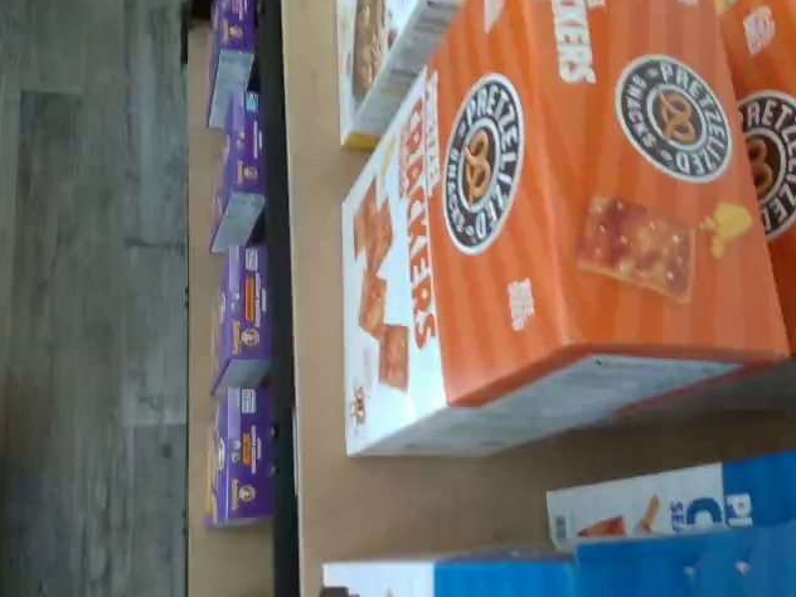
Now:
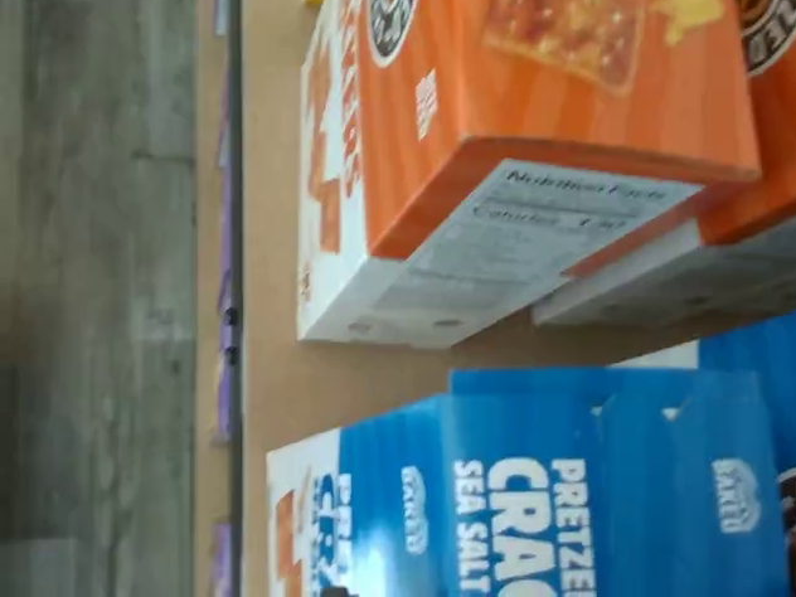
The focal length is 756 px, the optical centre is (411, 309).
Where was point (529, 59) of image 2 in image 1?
[611, 278]
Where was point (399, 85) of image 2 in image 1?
[487, 276]
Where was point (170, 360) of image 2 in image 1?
[161, 445]
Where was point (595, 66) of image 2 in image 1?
[662, 280]
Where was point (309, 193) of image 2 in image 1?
[361, 326]
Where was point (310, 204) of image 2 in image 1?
[364, 336]
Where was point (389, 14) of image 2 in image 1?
[471, 213]
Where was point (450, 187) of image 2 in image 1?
[541, 368]
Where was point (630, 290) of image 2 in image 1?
[648, 408]
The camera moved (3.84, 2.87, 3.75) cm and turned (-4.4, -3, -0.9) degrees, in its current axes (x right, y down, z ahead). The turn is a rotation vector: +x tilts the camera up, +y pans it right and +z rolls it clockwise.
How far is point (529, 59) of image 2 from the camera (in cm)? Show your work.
Same point in image 1: (611, 278)
Lens distortion: small
Without the rotation = (611, 278) rotated by (4.4, 3, 0.9) degrees = (656, 222)
Shift in y = 222 − 59 = 163 px
Pixels from centre = 222 − 309 = -87 px
Depth = (focal length × move down − pixels from centre × move ahead) ÷ shift = (756 × 2.87 − (-87) × 3.75) ÷ 163 = (2169.72 − (-326.25)) ÷ 163 = 2495.97 ÷ 163 = 15.3 cm
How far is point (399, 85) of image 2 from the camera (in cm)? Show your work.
Same point in image 1: (487, 276)
Lens distortion: small
Without the rotation = (487, 276) rotated by (4.4, 3, 0.9) degrees = (529, 219)
Shift in y = 219 − 85 = 134 px
Pixels from centre = 219 − 309 = -90 px
Depth = (focal length × move down − pixels from centre × move ahead) ÷ shift = (756 × 2.87 − (-90) × 3.75) ÷ 134 = (2169.72 − (-337.5)) ÷ 134 = 2507.22 ÷ 134 = 18.7 cm
